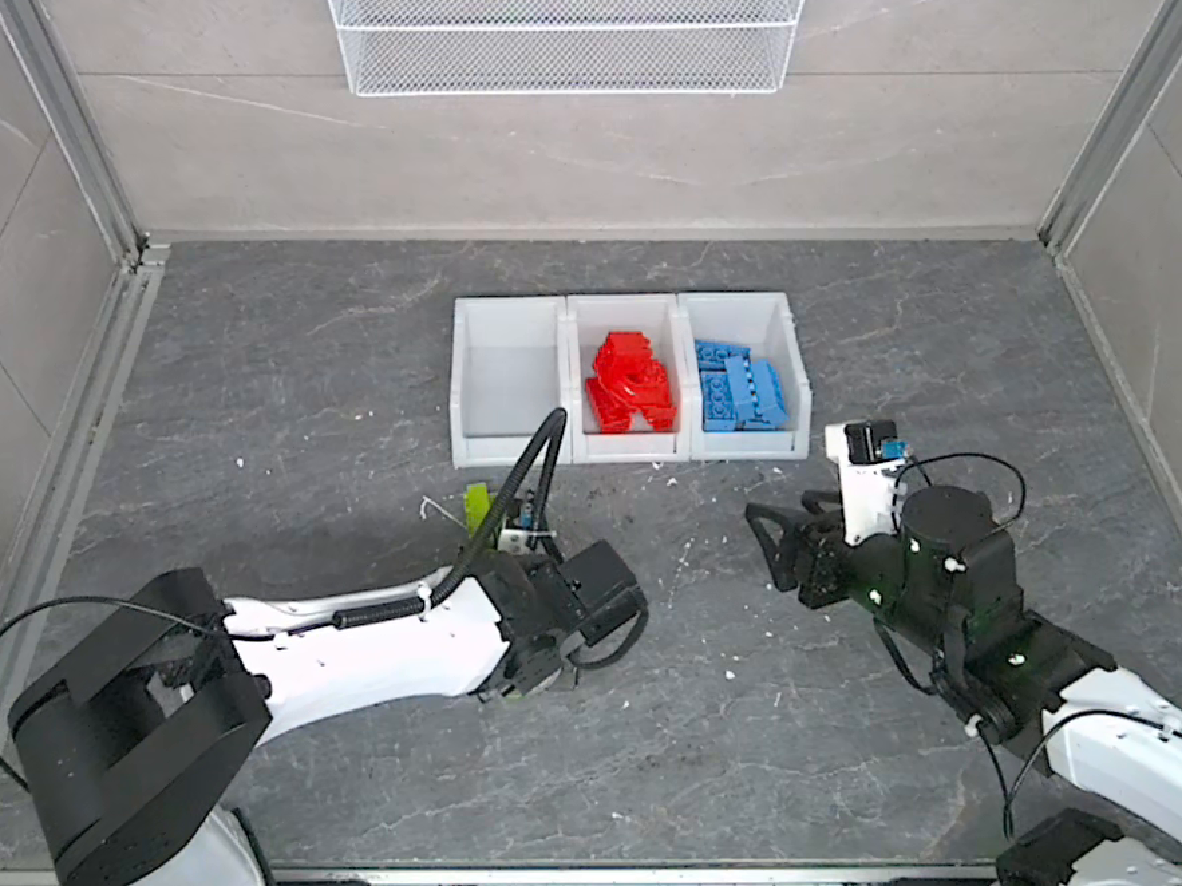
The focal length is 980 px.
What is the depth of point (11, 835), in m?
0.803
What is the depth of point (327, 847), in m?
0.793
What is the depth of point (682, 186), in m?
1.213
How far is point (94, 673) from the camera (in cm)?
46.7
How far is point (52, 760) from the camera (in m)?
0.453
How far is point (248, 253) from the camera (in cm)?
122.4
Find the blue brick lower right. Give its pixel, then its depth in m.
(743, 392), 1.013 m
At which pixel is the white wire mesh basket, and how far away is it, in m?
(699, 15), 0.903 m
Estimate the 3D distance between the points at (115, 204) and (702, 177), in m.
0.723
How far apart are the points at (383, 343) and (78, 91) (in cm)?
44.3
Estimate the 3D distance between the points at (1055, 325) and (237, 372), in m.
0.954
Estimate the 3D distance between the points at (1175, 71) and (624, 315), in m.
0.651
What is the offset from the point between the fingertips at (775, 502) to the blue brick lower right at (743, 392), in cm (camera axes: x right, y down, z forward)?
0.6, -8.2, 17.1
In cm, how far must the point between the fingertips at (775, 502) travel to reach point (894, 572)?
14.4
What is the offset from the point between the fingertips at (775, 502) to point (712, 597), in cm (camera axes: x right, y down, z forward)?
-3.9, 10.7, 9.0
